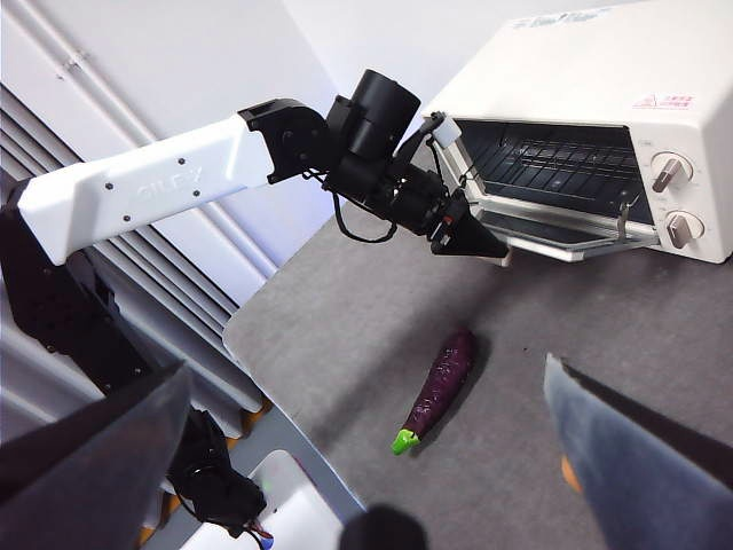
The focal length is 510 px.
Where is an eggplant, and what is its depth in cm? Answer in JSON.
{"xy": [451, 367], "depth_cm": 60.1}
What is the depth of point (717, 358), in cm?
49.2
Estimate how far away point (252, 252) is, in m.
1.630
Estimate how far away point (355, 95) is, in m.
0.495
